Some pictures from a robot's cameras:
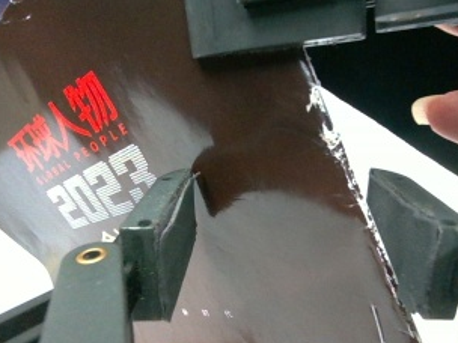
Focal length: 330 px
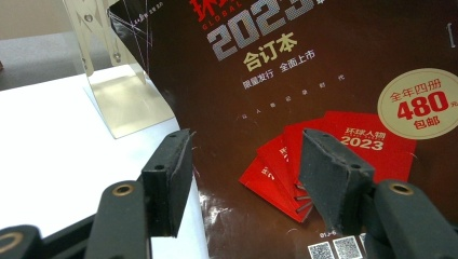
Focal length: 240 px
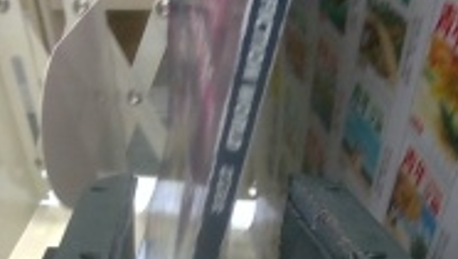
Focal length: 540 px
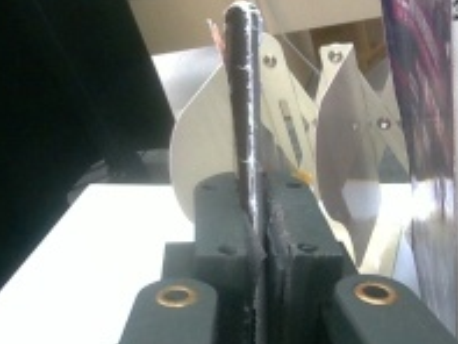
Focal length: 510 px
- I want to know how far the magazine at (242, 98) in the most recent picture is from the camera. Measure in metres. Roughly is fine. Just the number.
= 0.09
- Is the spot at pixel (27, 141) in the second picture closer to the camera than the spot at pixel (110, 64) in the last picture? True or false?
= true
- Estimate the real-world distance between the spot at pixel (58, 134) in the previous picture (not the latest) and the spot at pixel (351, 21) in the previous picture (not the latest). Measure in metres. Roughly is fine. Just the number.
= 0.15
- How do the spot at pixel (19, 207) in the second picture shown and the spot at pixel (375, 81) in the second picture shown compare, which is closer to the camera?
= spot at pixel (375, 81) in the second picture shown
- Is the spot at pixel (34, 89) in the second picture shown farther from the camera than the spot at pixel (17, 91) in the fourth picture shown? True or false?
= false
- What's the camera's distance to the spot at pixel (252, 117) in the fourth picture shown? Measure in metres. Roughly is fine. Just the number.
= 0.09
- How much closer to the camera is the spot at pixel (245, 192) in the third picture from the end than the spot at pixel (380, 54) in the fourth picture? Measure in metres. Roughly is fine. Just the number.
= 1.79
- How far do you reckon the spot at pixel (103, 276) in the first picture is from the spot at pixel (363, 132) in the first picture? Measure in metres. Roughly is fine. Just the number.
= 0.44
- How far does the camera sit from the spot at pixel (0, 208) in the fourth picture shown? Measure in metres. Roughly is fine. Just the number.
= 1.39
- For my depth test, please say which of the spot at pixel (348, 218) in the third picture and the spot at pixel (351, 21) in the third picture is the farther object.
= spot at pixel (351, 21) in the third picture
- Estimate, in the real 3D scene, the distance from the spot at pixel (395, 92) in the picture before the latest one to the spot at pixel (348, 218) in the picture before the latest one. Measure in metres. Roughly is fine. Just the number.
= 0.06
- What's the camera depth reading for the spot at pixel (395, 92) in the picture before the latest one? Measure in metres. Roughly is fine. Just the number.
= 0.14
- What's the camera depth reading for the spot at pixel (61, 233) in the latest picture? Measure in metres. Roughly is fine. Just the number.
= 0.55
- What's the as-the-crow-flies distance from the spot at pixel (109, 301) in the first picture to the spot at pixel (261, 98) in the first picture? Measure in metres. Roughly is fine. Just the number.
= 0.05
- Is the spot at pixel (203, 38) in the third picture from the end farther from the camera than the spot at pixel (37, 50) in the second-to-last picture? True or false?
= false
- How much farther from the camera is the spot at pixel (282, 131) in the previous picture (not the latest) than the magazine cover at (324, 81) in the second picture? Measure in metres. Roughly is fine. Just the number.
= 0.08
